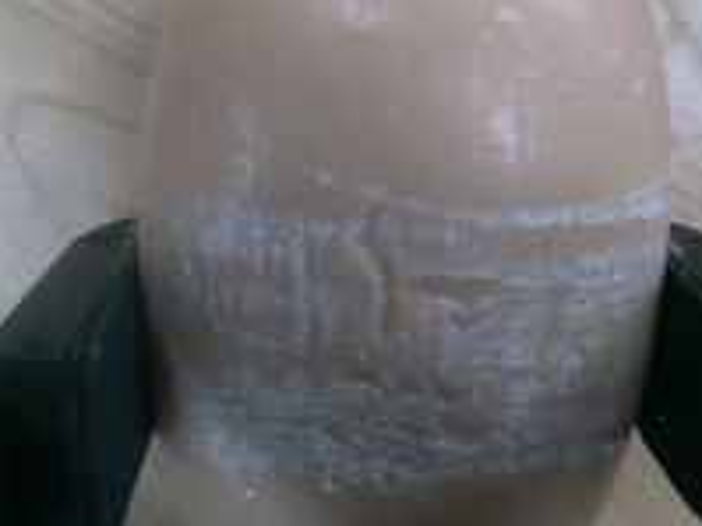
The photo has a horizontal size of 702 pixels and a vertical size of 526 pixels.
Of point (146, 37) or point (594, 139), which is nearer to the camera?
point (594, 139)

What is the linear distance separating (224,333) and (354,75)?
25mm

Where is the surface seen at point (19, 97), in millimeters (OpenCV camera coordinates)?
(-41, -21, 95)

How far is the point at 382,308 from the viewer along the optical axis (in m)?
0.07

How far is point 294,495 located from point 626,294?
0.119 ft

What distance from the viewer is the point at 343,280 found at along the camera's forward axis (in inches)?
2.57

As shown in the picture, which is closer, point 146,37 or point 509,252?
point 509,252

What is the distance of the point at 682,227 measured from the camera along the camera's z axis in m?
0.10

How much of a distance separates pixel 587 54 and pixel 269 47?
2.7 cm

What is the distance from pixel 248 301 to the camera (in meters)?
0.07

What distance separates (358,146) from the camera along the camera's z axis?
0.204 ft

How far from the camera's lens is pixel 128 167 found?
3.87 inches

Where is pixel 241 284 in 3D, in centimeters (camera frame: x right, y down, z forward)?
(-1.0, 0.2, 6.7)

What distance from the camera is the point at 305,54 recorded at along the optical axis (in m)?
0.06

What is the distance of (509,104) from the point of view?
6.3cm

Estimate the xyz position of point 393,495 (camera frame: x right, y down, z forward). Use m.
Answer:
(0.004, 0.022, 0.072)

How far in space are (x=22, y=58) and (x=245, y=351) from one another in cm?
5.1

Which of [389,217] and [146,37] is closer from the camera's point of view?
[389,217]

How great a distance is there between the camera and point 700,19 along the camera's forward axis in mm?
95
